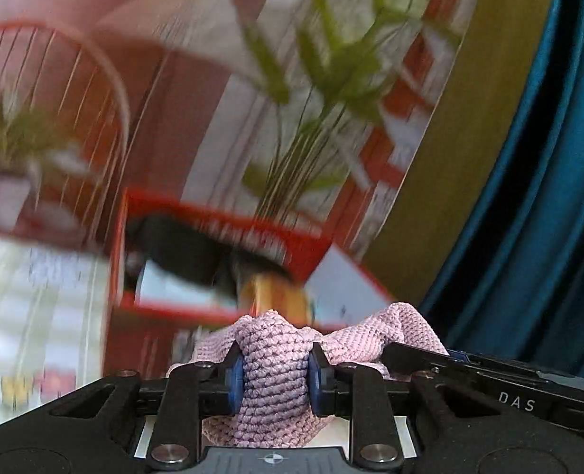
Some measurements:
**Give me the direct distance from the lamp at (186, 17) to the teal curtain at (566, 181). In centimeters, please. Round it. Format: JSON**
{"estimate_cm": 69}

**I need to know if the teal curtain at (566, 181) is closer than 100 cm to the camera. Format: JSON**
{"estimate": true}

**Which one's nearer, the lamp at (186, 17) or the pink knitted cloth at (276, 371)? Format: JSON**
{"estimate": "pink knitted cloth"}

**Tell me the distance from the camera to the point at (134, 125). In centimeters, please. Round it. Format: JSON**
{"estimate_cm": 48}

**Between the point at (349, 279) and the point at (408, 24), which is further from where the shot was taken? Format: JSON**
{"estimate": "point at (408, 24)"}

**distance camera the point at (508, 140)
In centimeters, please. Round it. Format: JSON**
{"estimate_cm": 73}

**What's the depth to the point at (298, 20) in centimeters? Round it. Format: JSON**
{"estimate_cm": 50}

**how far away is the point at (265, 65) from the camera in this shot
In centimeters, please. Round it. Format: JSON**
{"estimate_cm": 52}

